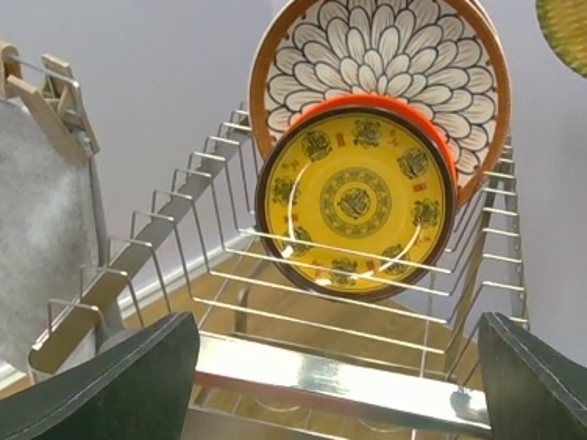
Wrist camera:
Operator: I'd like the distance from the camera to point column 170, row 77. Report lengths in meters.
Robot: roughly 0.846 meters
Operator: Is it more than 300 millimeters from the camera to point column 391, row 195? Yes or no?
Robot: yes
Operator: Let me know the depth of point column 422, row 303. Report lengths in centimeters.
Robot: roughly 93.8 centimeters
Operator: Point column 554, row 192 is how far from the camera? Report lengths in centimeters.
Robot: roughly 76.8 centimeters
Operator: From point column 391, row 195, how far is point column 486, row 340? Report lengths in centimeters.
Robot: roughly 33.5 centimeters
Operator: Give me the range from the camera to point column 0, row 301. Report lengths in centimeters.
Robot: roughly 46.7 centimeters
